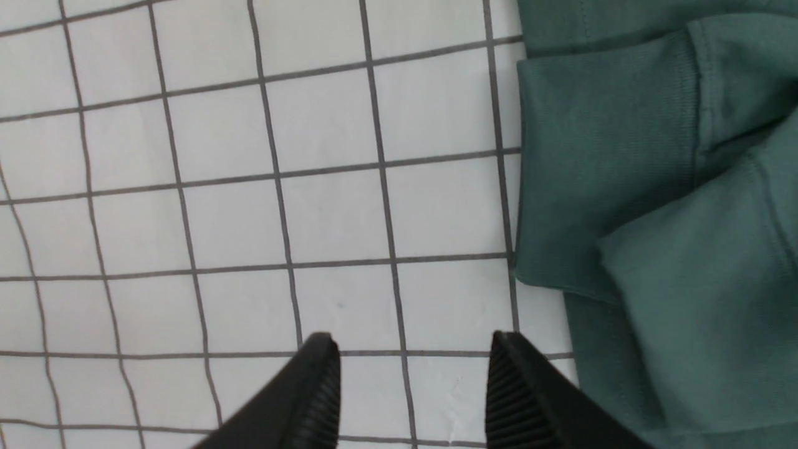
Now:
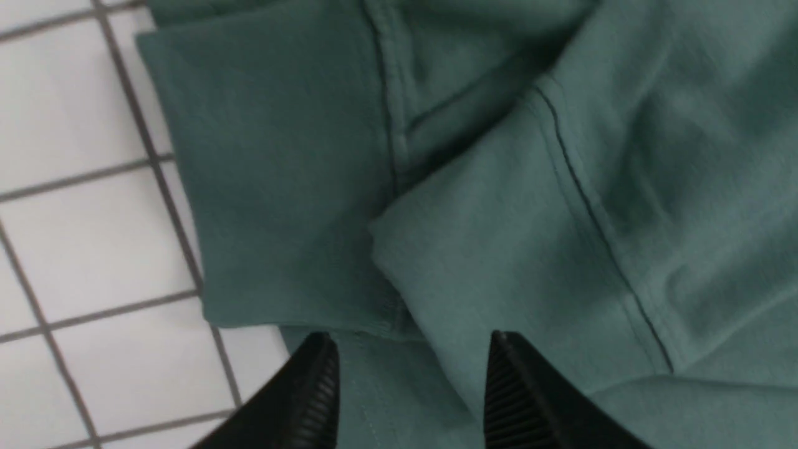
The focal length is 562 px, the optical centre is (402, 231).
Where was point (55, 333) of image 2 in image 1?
[399, 265]
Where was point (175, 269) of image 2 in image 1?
[494, 235]
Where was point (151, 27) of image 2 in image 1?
[523, 57]
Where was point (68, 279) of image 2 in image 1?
[418, 228]
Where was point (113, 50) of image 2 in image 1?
[492, 71]
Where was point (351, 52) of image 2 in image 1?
[676, 87]
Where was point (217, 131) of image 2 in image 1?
[555, 135]
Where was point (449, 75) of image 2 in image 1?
[754, 113]
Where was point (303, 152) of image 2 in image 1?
[616, 159]
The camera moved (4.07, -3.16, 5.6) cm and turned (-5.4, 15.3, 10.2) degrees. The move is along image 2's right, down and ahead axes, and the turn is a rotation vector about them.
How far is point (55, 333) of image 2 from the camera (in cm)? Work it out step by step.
In image 1: (399, 265)
Lens distortion: small
Corrected for the turn = (399, 265) rotated by (5.4, -15.3, -10.2) degrees = (247, 226)
Parallax in x = 247 - 55 = 192 px
Pixels from centre = 247 - 402 = -155 px
Depth = (focal length · move right - pixels from centre · move ahead) / parallax = (562 · 4.07 - (-155) · 5.6) / 192 = (2287.34 - (-868)) / 192 = 3155.34 / 192 = 16.4 cm
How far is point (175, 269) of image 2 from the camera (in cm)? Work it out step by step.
In image 1: (494, 235)
Lens distortion: small
Corrected for the turn = (494, 235) rotated by (5.4, -15.3, -10.2) degrees = (338, 179)
Parallax in x = 338 - 175 = 163 px
Pixels from centre = 338 - 402 = -64 px
Depth = (focal length · move right - pixels from centre · move ahead) / parallax = (562 · 4.07 - (-64) · 5.6) / 163 = (2287.34 - (-358.4)) / 163 = 2645.74 / 163 = 16.2 cm
